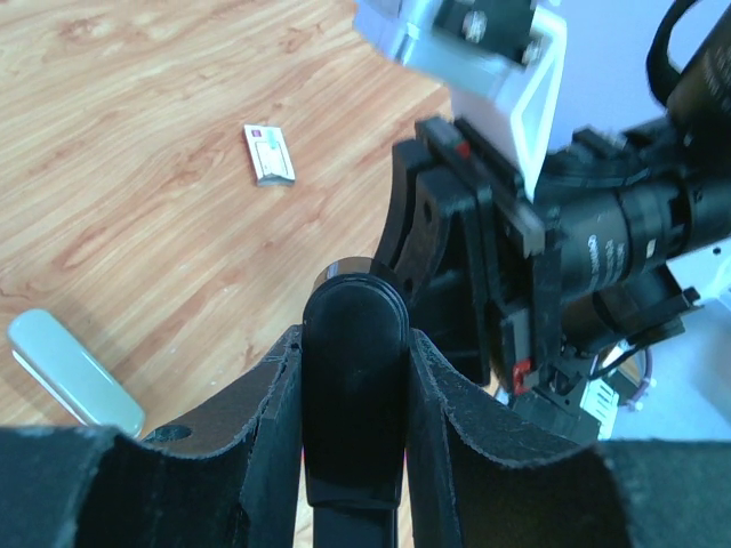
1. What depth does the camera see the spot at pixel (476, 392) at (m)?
Approximately 0.096 metres
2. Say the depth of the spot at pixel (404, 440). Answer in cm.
Approximately 12.9 centimetres
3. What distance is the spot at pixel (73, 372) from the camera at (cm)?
Approximately 30.8 centimetres
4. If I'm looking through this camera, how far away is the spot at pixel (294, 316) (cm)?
Approximately 43.8 centimetres
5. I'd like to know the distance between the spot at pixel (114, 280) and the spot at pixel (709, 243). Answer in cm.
Approximately 38.8 centimetres
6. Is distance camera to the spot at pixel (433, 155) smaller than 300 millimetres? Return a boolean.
True
